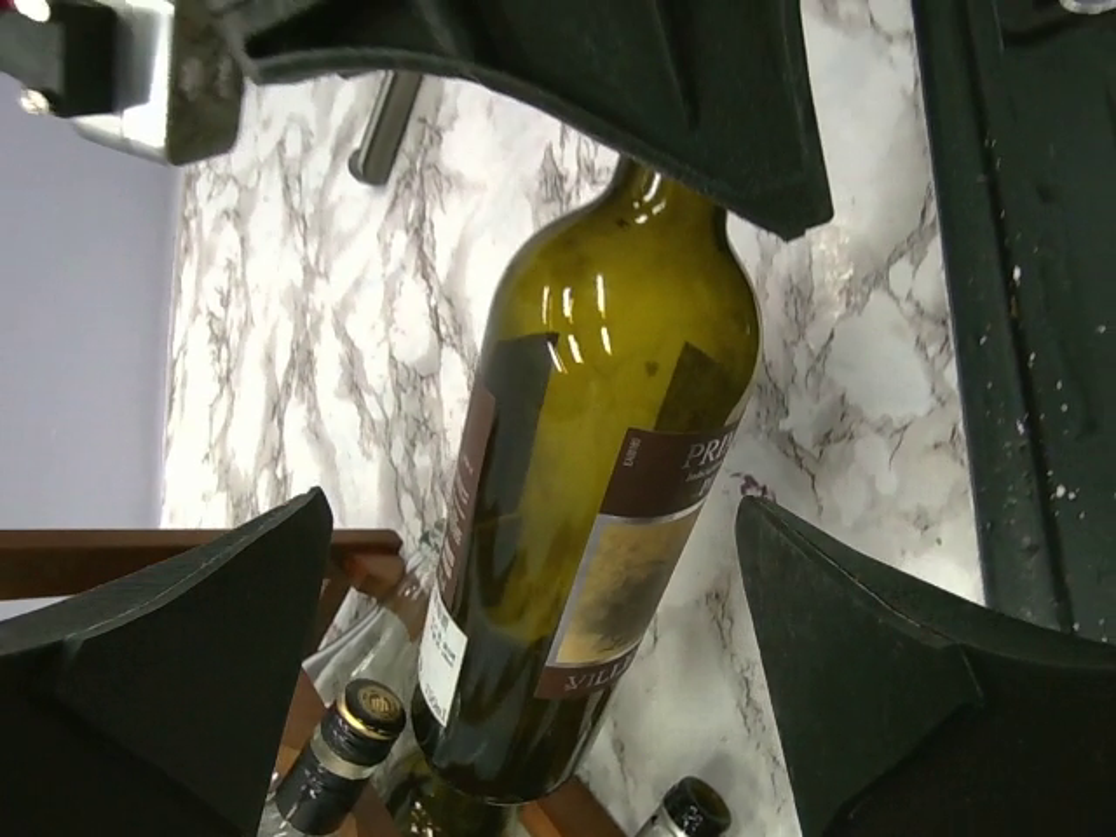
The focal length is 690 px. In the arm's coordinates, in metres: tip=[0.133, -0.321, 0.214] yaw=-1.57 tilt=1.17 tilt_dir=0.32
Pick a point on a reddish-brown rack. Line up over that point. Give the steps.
Reddish-brown rack: pixel (105, 558)
Where the gripper would land: (621, 521)
Error right in the image ≈ -0.276 m
Error up in the image ≈ -0.010 m
Image right, in the arm's axes = (cos(yaw), sin(yaw)) = (cos(-1.57), sin(-1.57)) = (0.001, -1.000)
Image up, in the arm's axes = (-sin(yaw), cos(yaw)) = (1.000, 0.001)
Move = error right * image right + error up * image up = -0.276 * (0.001, -1.000) + (-0.010) * (1.000, 0.001) = (-0.010, 0.276) m
Target = tip + move = (0.133, -0.321) + (-0.010, 0.276) = (0.123, -0.045) m
Length of the move = sqrt((-0.010)^2 + 0.276^2) = 0.276 m
Lined up to begin with (within 0.02 m)? 0.276 >= 0.02, so no
